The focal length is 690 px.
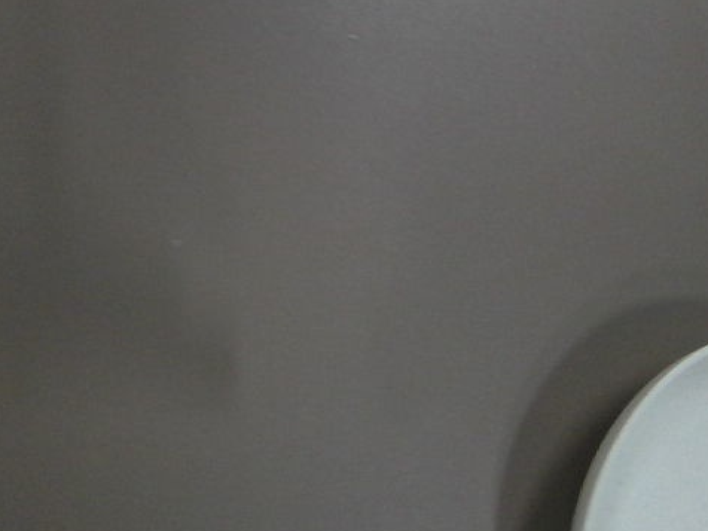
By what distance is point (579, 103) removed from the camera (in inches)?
11.43

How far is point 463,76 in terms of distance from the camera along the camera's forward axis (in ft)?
0.89

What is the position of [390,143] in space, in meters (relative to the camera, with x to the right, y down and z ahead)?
(0.014, -0.046, 0.261)

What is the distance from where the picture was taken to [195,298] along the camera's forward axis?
0.23 m

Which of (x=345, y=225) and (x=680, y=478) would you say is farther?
(x=680, y=478)

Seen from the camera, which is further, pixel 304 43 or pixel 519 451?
pixel 519 451

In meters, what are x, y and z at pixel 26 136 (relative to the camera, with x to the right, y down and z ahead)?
(-0.104, -0.041, 0.218)

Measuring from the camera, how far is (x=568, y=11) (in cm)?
29.1

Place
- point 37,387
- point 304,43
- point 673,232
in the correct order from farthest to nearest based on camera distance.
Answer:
1. point 673,232
2. point 304,43
3. point 37,387

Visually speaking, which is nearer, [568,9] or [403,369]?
[403,369]

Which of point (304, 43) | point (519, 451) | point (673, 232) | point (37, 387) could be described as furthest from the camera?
point (673, 232)

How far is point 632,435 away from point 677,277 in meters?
0.07

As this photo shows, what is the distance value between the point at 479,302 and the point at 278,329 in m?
0.08

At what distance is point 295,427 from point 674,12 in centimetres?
24.6

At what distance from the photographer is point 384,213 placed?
0.26 metres

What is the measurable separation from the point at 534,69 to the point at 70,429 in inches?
8.67

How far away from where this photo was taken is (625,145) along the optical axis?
0.975 feet

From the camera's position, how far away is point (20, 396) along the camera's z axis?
0.21 meters

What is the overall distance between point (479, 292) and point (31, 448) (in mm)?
166

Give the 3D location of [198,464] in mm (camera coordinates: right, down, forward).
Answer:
(-52, 67, 231)

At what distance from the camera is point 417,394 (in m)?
0.26

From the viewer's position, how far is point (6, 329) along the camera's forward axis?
21.4cm

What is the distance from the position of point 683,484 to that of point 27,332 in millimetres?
261
